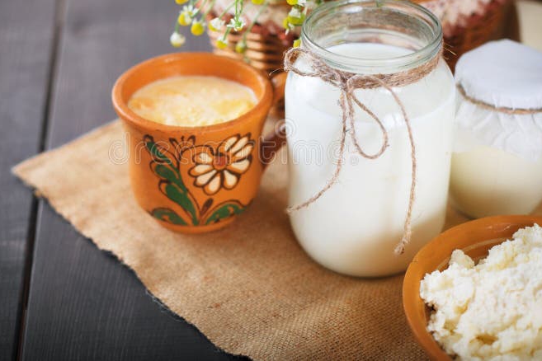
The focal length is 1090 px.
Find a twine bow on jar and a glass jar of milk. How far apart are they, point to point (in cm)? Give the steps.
Twine bow on jar: pixel (348, 115), depth ≈ 62.0 cm
Glass jar of milk: pixel (387, 176), depth ≈ 64.2 cm
Offset across the image ≈ 4.3 cm
Depth offset = 64.2 − 62.0 = 2.2 cm
Total distance = √(offset across the image² + depth offset²) = √(4.3² + 2.2²) = 4.8 cm
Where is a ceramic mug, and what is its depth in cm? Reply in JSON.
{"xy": [198, 153], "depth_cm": 67.2}
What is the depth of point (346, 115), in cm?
62.1
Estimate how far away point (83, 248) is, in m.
0.718
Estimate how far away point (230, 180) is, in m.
0.695
